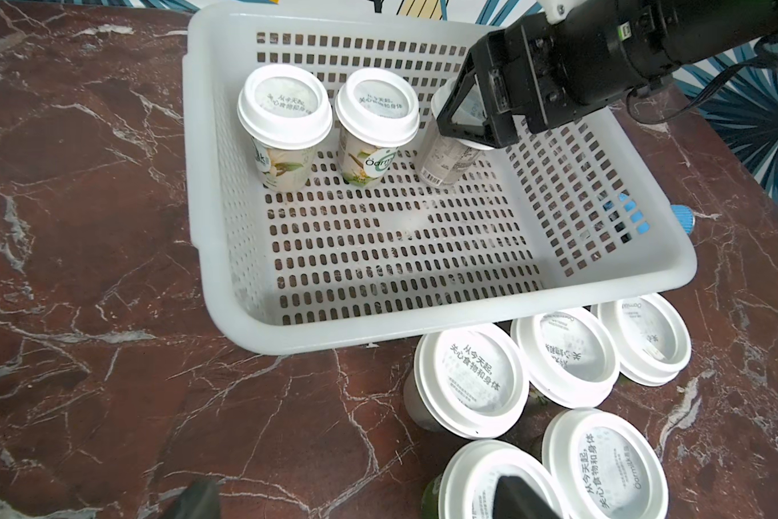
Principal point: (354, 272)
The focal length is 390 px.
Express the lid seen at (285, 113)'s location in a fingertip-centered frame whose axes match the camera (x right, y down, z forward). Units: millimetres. -55, -169, 207
